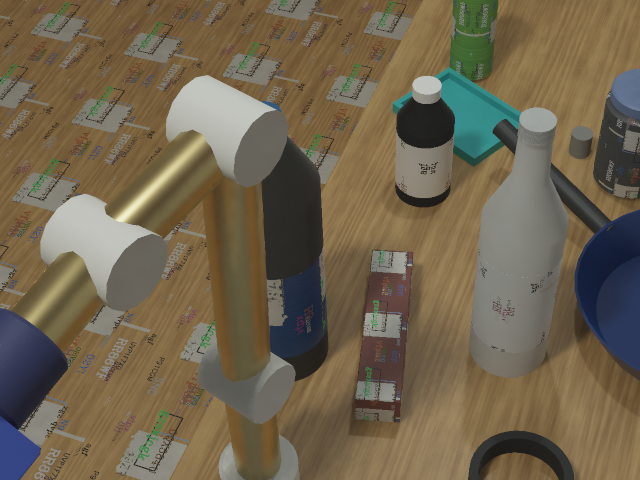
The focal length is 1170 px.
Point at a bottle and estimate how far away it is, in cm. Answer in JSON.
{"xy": [519, 257], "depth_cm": 101.1}
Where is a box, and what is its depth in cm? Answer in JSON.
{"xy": [384, 337], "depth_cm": 113.4}
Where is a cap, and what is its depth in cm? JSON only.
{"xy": [580, 142], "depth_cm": 132.5}
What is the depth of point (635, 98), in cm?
121.4
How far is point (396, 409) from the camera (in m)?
1.09
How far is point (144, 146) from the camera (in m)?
2.29
